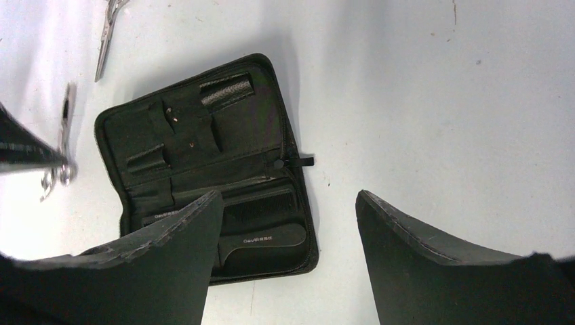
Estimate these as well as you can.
Operator: How far is the black pouch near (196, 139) in front of your fingers, counting only the direction they point? A rough figure will do. Reply in plain English.
Robot: The along-axis distance from the fingertips to the black pouch works out to 132 mm.
Operator: How far am I from the silver scissors near (108, 30), measured at the fingertips? A rough figure will do. Reply in plain English.
Robot: From the end effector fingertips to the silver scissors near (108, 30) it is 422 mm.
Operator: left/right distance from the fingertips to the black pouch
A rough figure will do. Reply in plain English.
Robot: Centering the tool tip on the black pouch calls for a sideways translation of 97 mm left.
